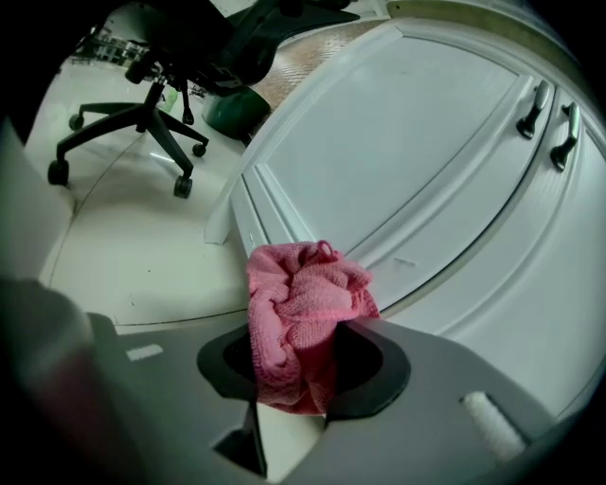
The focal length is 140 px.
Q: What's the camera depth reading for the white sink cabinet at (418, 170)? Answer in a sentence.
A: It's about 85mm away.
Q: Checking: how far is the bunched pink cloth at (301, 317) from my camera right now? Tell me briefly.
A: Somewhere near 72mm.
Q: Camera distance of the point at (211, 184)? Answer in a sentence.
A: I'd say 519mm.
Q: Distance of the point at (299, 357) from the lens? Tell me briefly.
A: Estimated at 68mm.
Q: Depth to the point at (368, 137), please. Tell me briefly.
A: About 112mm.
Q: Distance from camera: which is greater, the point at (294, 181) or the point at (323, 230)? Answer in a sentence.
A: The point at (294, 181) is further.
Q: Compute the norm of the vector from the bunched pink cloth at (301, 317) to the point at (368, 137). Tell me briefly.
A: Around 156mm, point to point.
